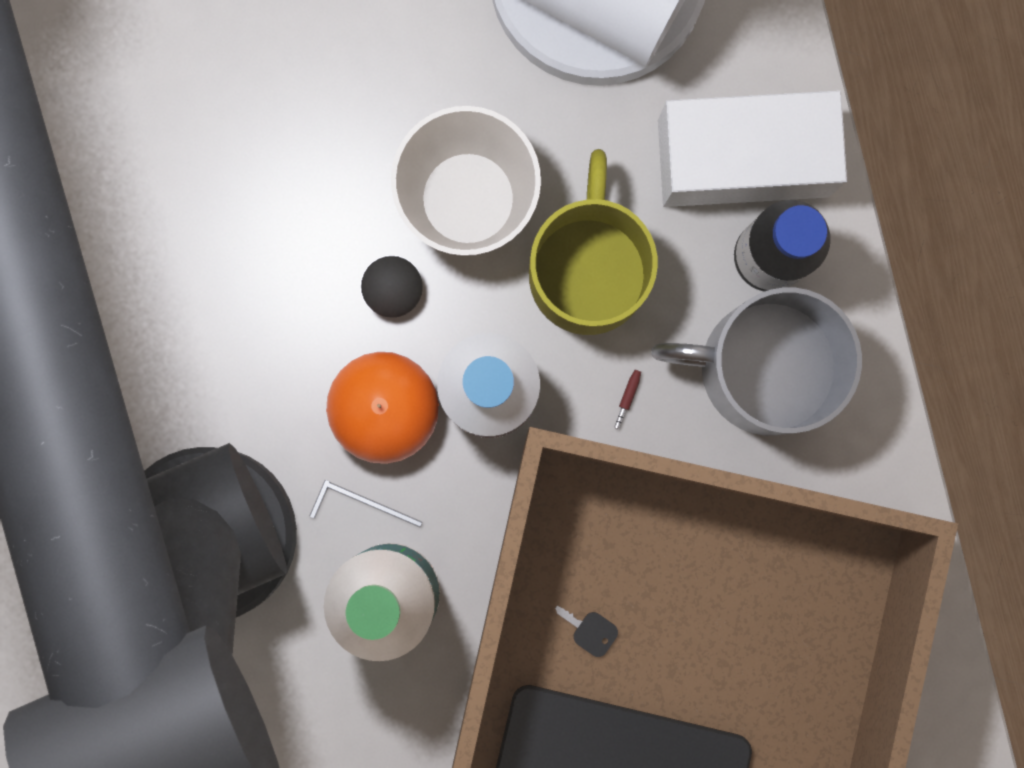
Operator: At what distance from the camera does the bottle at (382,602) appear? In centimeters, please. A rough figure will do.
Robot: about 118 centimeters
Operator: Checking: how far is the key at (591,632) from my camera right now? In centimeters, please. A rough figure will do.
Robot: about 137 centimeters
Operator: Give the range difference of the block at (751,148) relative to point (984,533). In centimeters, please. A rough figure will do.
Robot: about -93 centimeters
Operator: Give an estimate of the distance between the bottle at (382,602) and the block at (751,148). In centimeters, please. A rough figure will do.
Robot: about 37 centimeters
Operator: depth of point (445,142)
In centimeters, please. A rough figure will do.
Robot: about 135 centimeters
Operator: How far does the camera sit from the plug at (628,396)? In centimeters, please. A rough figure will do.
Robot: about 137 centimeters
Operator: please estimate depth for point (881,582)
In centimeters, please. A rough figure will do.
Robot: about 137 centimeters
